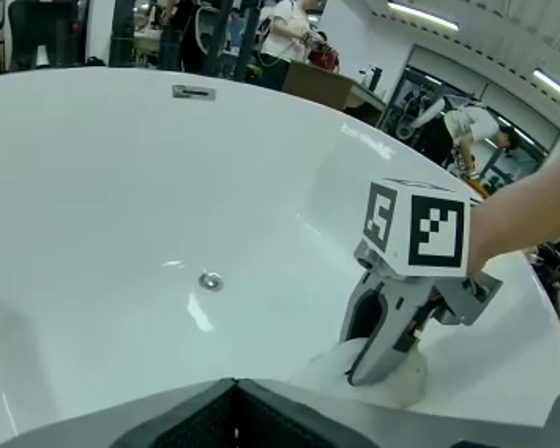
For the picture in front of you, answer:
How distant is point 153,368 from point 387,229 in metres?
0.446

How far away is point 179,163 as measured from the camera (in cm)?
51.3

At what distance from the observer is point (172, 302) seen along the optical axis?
0.495m

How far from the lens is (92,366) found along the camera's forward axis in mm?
298

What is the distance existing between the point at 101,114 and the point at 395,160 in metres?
0.913

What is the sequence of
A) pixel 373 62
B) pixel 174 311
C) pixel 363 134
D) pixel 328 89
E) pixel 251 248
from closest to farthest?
pixel 174 311 < pixel 251 248 < pixel 363 134 < pixel 328 89 < pixel 373 62

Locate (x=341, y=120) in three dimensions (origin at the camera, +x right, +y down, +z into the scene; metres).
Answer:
(0.256, -0.423, 0.975)

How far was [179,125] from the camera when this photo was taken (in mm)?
478

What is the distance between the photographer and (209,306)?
0.526 m

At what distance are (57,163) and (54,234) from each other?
0.138 meters

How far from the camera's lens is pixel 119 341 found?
14.27 inches

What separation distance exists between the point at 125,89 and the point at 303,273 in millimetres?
679

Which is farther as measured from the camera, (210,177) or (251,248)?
(251,248)

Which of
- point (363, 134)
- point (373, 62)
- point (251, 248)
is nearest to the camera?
point (251, 248)

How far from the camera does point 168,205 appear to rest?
52.9 cm

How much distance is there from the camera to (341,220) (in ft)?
3.199

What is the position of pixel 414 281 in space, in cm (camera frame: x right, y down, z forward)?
(11.6, 4.5, 19.3)

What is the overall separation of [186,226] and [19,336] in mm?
463

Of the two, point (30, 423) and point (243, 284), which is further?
point (243, 284)

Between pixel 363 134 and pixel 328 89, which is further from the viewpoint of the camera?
pixel 328 89

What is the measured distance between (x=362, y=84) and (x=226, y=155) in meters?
1.287

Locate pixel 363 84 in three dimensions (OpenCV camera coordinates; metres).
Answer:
(0.580, -0.944, 1.548)

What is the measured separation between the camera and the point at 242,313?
551mm
